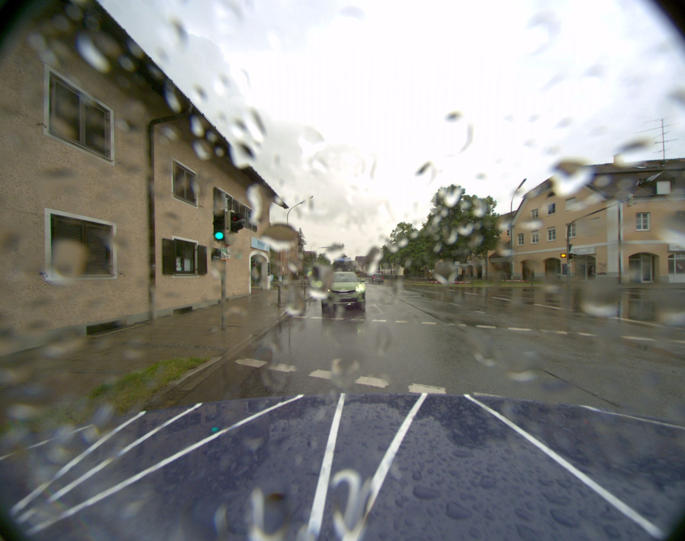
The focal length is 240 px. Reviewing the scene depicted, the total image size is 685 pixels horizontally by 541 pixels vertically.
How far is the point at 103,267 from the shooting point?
19.2 feet

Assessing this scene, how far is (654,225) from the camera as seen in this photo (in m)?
21.8

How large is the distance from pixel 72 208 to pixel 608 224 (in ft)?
117

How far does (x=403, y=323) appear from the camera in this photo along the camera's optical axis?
7.43m

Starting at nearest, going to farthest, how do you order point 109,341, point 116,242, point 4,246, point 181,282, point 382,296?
point 4,246
point 109,341
point 116,242
point 181,282
point 382,296

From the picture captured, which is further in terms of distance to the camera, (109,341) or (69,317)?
(109,341)

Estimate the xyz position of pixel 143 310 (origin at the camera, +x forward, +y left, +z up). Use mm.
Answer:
(6961, 5789, -1081)

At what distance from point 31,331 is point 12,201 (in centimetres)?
238

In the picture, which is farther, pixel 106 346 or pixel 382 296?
pixel 382 296

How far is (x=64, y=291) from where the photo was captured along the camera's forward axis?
16.6 ft

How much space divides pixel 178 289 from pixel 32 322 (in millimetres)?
3870

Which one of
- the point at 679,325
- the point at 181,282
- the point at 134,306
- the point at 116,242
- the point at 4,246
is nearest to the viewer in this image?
the point at 4,246

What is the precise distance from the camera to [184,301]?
8.65 metres

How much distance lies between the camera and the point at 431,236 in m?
33.3

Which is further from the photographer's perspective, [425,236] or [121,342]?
[425,236]

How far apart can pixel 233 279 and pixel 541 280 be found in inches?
1381

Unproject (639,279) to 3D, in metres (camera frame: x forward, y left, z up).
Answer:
(23.11, -28.38, -0.59)

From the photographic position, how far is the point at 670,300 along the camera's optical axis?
71.8ft

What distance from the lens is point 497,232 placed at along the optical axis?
108ft

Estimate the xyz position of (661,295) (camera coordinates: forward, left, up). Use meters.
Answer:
(21.90, -28.96, -2.02)

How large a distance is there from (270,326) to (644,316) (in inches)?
1577

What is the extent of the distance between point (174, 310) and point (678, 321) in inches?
1513

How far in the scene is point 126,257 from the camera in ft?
21.2
